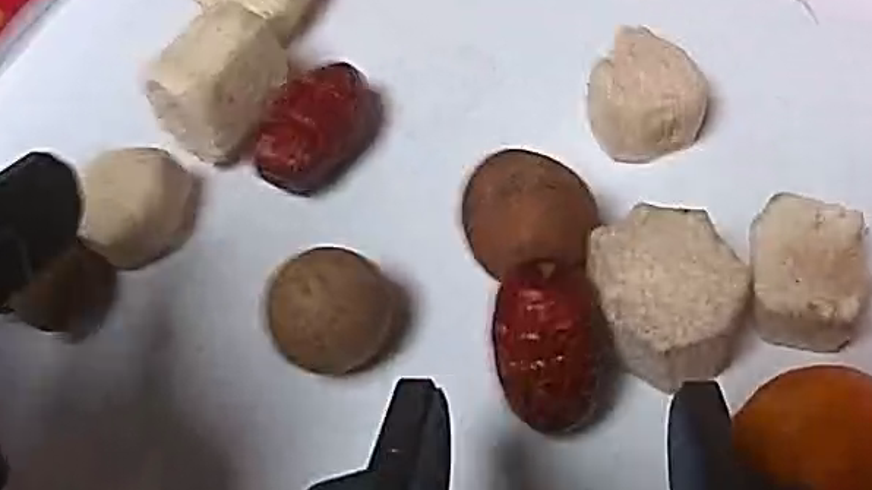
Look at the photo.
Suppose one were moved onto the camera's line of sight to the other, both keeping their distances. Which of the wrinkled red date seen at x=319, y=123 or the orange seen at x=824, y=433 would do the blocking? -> The orange.
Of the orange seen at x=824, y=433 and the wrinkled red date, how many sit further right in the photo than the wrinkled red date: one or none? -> One.
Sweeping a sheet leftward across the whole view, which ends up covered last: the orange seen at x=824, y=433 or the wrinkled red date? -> The wrinkled red date.
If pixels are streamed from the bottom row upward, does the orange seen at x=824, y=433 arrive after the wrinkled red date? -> No.
